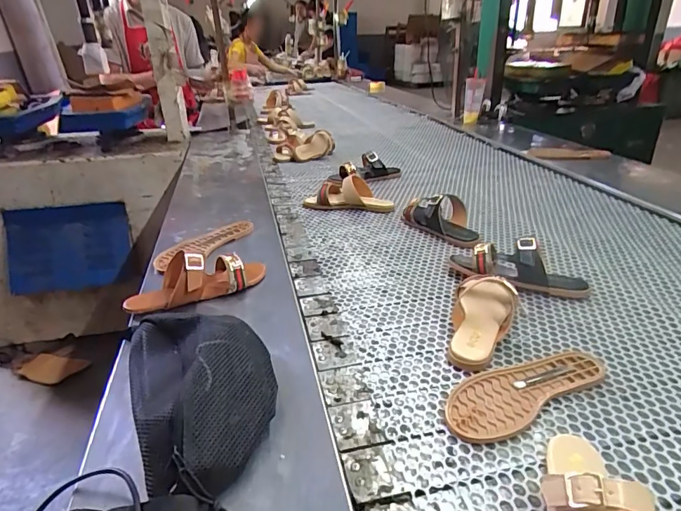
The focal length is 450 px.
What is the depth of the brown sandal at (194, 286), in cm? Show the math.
Edge pixels: (123, 302), (266, 268)
Physical size ~ 23.1 cm
Size in pixels = sqrt((266 - 123)**2 + (302 - 268)**2) = 147 px
Depth = focal length * physical size / size in pixels = 450 * 23.1 / 147 = 70.7 cm
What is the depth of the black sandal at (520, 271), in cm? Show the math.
Edge pixels: (449, 257), (590, 291)
Physical size ~ 24.2 cm
Size in pixels = sqrt((590 - 449)**2 + (291 - 257)**2) = 145 px
Depth = focal length * physical size / size in pixels = 450 * 24.2 / 145 = 75.1 cm
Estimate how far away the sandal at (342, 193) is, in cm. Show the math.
Edge pixels: (303, 201), (394, 205)
Physical size ~ 23.2 cm
Size in pixels = sqrt((394 - 303)**2 + (205 - 201)**2) = 91 px
Depth = focal length * physical size / size in pixels = 450 * 23.2 / 91 = 114.7 cm
